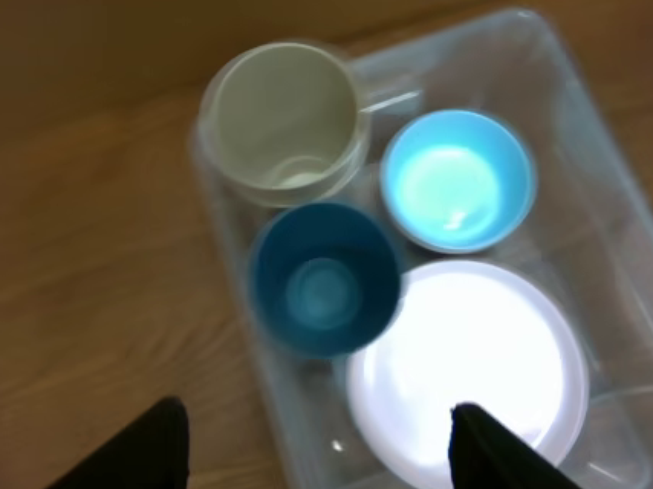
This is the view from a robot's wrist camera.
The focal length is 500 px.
A person stands opposite the camera, facing it. Is 'reach left from the white cup at 282,115' the right advice for getting the separate blue cup at 459,168? Format: JSON

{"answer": "yes"}

Seen from the camera, to align the gripper with the separate blue cup at 459,168, should I move the gripper left or right? Format: JSON

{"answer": "right"}

